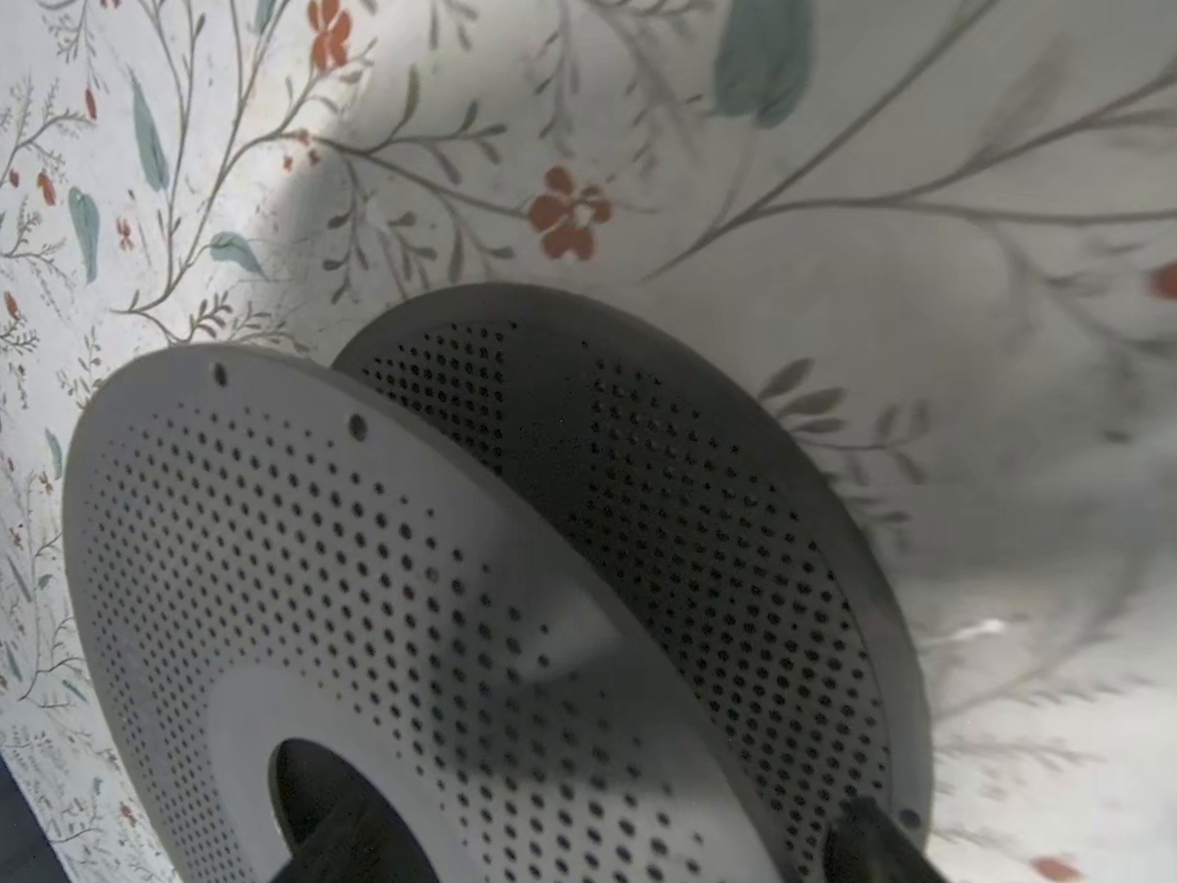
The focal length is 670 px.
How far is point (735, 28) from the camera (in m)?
0.113
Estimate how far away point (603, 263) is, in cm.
13.9
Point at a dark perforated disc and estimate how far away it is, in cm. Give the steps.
Position in the image: (675, 483)
Edge pixels: (459, 287), (927, 804)
Size in pixels = √((927 - 459)² + (804 - 287)²) = 697 px
Actual size ≈ 14.2 cm
Depth = focal length × actual size / size in pixels = 670 × 14.2 / 697 = 13.6 cm
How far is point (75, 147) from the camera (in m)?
0.228
